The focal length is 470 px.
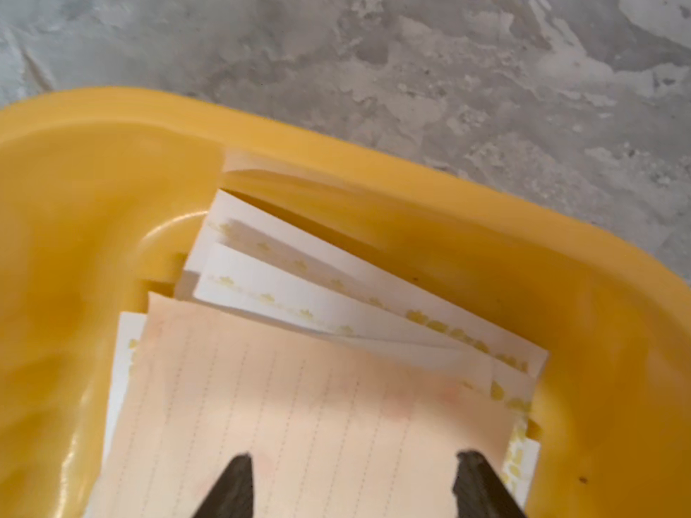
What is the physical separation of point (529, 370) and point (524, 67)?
0.083 meters

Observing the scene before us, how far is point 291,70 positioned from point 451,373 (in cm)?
9.5

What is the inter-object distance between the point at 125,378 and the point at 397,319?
7.6cm

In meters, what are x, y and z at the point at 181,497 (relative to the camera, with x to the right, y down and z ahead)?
(-0.044, 0.059, 0.135)

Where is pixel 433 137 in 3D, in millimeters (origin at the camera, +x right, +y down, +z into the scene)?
(27, -35, 140)

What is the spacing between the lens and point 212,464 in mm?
134

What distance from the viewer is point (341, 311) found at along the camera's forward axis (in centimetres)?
13.1

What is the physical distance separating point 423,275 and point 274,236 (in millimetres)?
42

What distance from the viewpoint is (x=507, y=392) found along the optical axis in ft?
0.425

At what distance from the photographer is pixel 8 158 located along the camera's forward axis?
0.086 m

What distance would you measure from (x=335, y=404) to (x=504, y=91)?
0.322ft

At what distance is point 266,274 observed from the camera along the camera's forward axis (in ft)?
0.430

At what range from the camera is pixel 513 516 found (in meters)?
0.078

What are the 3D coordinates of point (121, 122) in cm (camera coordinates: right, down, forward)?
(-3.9, -2.3, 8.2)

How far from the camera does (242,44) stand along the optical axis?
14.2cm

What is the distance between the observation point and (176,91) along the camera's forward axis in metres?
0.144

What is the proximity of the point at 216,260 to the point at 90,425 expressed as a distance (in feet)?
0.186

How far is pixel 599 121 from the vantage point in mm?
137
